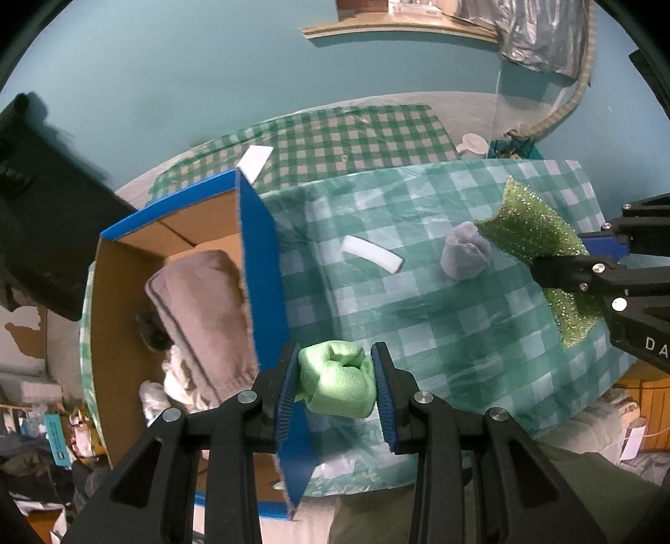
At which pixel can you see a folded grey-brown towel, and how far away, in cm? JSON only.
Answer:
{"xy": [201, 306], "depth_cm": 23.9}

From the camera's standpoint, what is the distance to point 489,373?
234 mm

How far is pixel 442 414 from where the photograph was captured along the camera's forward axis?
6.8cm

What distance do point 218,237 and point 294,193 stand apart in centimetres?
11.6

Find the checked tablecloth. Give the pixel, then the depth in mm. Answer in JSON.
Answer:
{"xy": [418, 318], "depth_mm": 264}

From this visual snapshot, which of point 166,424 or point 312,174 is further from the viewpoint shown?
point 312,174

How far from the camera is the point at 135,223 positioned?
23.4 centimetres

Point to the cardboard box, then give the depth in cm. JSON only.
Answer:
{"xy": [259, 272], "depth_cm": 21.4}

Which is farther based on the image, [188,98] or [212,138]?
[212,138]

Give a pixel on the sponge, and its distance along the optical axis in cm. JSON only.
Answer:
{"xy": [531, 234], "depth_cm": 9.7}

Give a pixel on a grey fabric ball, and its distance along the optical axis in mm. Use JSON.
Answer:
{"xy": [464, 255], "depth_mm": 240}

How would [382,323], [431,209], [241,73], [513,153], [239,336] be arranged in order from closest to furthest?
[239,336] → [382,323] → [431,209] → [241,73] → [513,153]

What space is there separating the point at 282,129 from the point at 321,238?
697mm

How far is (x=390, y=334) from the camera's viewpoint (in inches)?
10.36

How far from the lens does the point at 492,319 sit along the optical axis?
0.25m

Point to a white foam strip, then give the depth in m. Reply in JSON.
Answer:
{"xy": [372, 256], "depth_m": 0.277}

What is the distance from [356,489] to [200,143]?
1081mm

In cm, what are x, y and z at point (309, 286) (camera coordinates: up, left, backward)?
(-0.4, 2.7, -28.8)

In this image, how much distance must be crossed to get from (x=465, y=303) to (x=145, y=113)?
101.7 cm

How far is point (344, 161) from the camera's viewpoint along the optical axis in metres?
0.73

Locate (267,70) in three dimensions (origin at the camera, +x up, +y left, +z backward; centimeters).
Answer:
(64.0, 19.9, -55.9)

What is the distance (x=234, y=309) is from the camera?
24.8 centimetres

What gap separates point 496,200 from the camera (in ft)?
0.94
